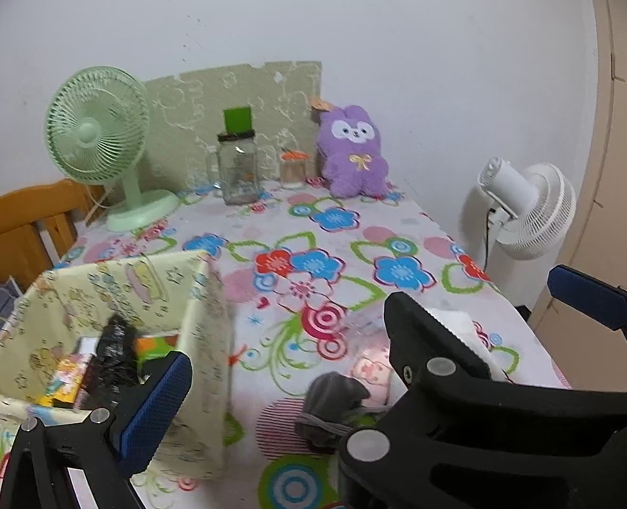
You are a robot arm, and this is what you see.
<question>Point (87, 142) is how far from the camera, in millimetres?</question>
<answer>340</answer>
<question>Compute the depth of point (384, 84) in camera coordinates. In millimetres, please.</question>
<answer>589</answer>
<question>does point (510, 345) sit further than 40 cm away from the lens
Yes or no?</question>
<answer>No.</answer>
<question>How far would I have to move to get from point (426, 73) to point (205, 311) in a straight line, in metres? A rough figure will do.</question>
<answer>0.72</answer>
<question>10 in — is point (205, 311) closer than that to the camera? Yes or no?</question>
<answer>Yes.</answer>
